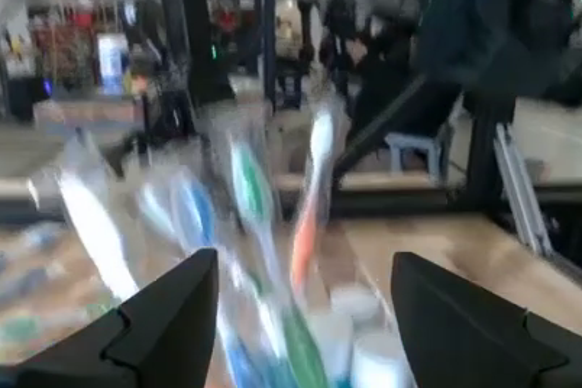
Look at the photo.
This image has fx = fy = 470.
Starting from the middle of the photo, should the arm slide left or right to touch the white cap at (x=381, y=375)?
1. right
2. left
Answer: 1
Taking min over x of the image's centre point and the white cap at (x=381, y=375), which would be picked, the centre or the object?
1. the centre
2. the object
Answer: 1
